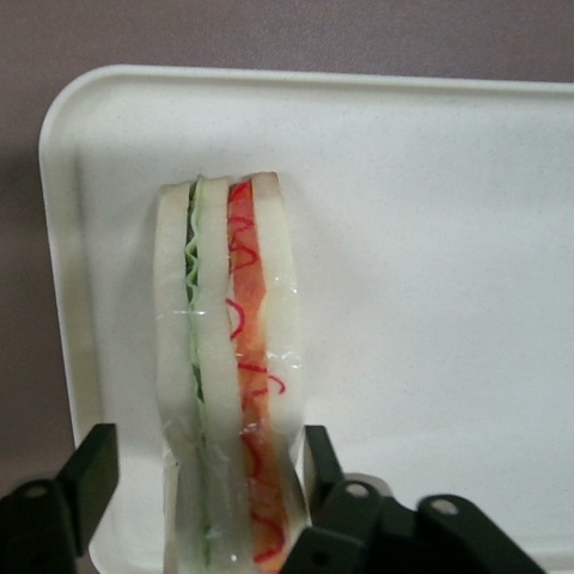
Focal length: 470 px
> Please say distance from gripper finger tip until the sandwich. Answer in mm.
40 millimeters, roughly.
